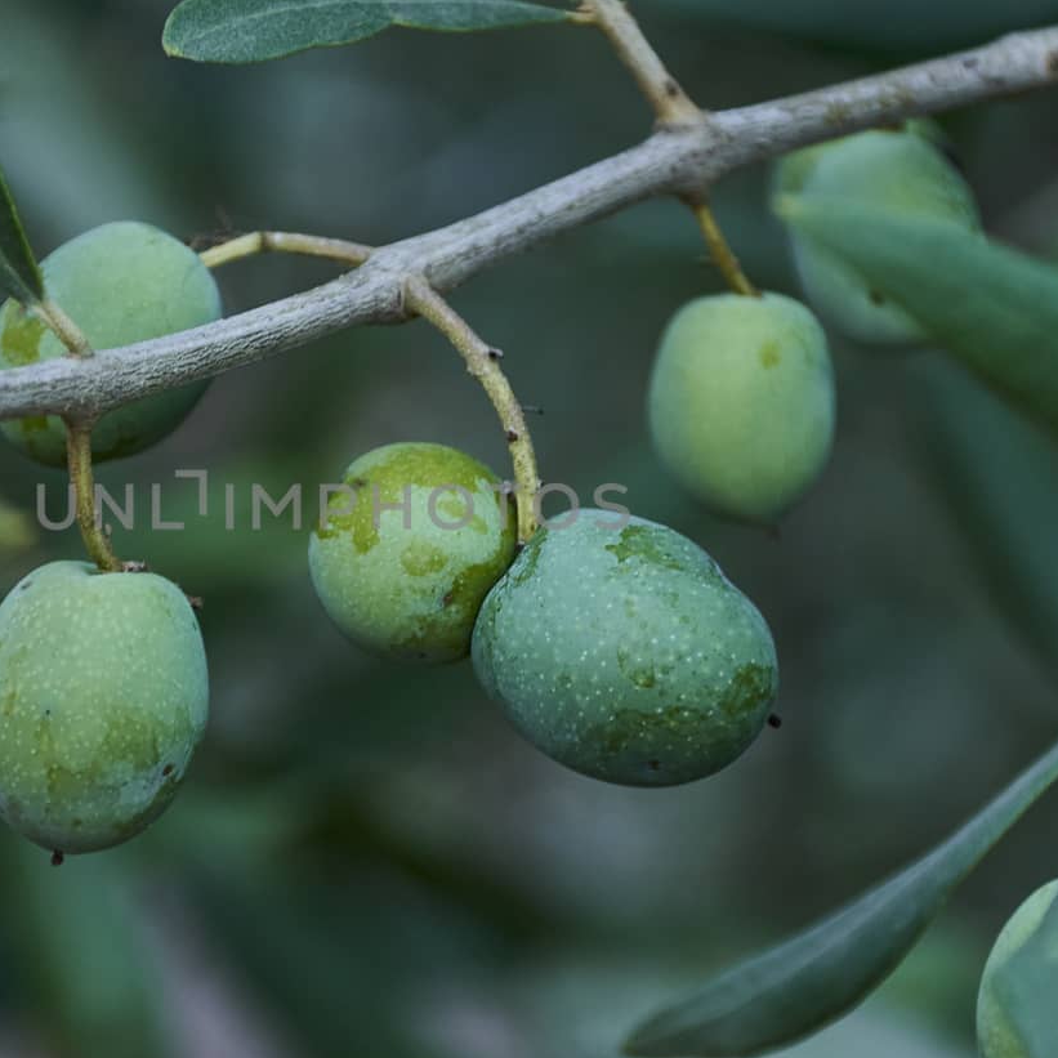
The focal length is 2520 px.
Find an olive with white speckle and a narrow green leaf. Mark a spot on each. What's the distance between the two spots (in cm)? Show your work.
Olive with white speckle: pixel (624, 651), depth ≈ 16.6 cm
Narrow green leaf: pixel (875, 916), depth ≈ 17.9 cm
Gap across the image ≈ 2.8 cm
Depth gap = 17.9 − 16.6 = 1.3 cm
Total distance = √(gap across the image² + depth gap²) = √(2.8² + 1.3²) = 3.1 cm
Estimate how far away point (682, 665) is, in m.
0.167
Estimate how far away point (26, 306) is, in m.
0.176
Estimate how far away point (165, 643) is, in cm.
16.9
